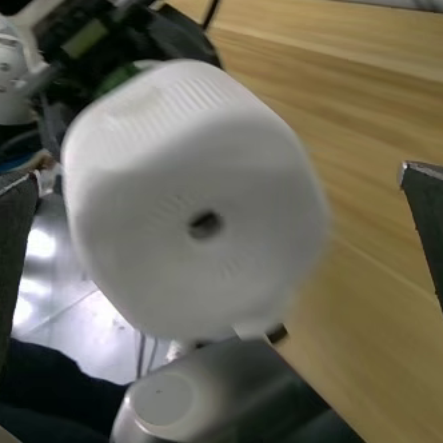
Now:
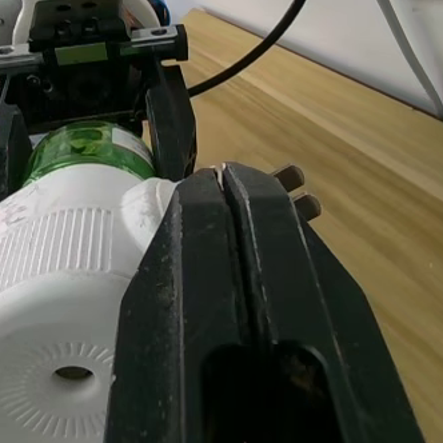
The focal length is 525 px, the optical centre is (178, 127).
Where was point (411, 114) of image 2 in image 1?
[390, 13]
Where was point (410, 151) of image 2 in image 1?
[397, 46]
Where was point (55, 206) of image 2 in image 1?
moved
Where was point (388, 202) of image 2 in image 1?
[389, 98]
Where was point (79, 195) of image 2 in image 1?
moved
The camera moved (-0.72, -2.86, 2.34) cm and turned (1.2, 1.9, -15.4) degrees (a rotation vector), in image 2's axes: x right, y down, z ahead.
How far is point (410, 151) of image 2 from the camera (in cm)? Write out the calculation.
Same point in image 1: (397, 46)
Lens distortion: small
With the camera's turn undone = (397, 46) rotated by (-1.2, -1.9, 15.4) degrees = (389, 116)
Shift in y = 116 − 151 = -35 px
Pixels from centre = 116 − 127 = -11 px
Depth = (focal length × move down − pixels from centre × move ahead) / shift = (525 × (-2.86) − (-11) × 2.34) / (-35) = (-1501.5 − (-25.74)) / (-35) = -1475.76 / (-35) = 42.2 cm
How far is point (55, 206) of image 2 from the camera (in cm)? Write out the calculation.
Same point in image 1: it moved, so can't triangulate
Depth by eye ≈ 11.0 cm
